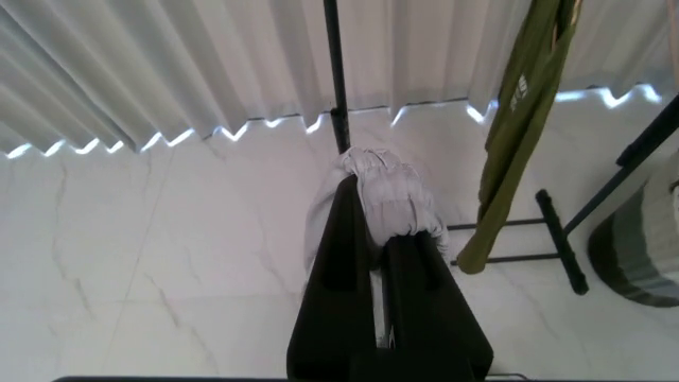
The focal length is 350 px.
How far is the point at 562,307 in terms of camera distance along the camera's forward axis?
1.135m

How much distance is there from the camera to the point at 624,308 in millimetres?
1110

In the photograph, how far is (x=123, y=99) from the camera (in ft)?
4.958

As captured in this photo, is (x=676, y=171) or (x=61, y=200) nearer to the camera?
(x=676, y=171)

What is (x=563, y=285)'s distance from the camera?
45.97 inches

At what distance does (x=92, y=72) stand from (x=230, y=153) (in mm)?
627

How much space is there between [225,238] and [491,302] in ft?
3.397

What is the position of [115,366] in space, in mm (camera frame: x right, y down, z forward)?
(-771, 602, 1186)

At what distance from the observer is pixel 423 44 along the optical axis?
4.578 feet

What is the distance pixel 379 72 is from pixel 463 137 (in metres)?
0.476

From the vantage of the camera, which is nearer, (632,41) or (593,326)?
(593,326)

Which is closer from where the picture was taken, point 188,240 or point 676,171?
point 676,171

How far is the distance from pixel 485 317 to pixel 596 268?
0.421 meters

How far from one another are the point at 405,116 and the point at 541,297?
0.949 m

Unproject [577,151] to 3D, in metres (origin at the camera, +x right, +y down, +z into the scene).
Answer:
(1.016, -0.178, 1.444)

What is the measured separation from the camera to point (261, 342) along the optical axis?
1.188 metres

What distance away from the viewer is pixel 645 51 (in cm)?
136.9

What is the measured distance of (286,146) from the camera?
1637 mm

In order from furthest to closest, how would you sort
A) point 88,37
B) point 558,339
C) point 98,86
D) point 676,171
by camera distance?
point 98,86, point 88,37, point 558,339, point 676,171

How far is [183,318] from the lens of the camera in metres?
1.255

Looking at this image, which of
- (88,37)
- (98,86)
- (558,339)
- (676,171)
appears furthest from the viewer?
(98,86)

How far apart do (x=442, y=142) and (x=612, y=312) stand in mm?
865

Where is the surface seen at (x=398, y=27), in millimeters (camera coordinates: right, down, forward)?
(233, -634, 1307)
